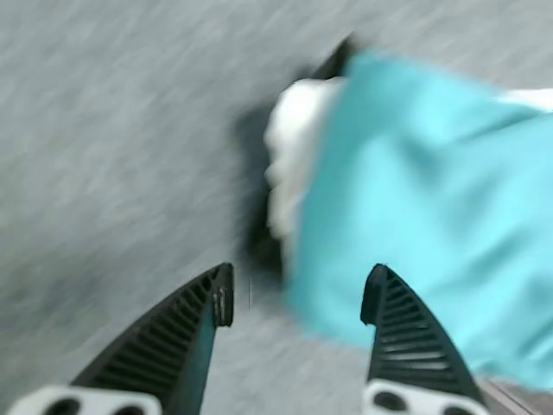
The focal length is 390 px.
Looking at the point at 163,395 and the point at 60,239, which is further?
the point at 60,239

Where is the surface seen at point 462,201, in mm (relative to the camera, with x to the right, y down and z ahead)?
(92, -1, 190)

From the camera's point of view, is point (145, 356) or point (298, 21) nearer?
point (145, 356)

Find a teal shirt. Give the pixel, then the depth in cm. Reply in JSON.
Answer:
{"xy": [432, 207], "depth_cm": 19.0}

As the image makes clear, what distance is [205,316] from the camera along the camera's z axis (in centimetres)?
10.5

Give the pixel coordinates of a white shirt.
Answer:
[294, 156]

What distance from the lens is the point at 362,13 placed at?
0.258 metres

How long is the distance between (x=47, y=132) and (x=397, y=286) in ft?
0.807

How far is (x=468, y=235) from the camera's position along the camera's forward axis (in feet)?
0.629

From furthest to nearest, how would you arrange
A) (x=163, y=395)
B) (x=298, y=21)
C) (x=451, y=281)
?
(x=298, y=21), (x=451, y=281), (x=163, y=395)

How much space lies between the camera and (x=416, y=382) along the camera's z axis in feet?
0.265

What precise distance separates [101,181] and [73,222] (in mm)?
34

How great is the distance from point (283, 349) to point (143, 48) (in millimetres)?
223

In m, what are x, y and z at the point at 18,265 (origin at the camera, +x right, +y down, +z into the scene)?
(-0.169, 0.042, 0.264)

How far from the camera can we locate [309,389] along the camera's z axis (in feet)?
0.895

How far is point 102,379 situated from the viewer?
8.2 centimetres

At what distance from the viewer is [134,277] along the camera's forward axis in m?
0.267

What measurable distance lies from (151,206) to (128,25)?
119 mm

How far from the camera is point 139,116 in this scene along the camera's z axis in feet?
0.858
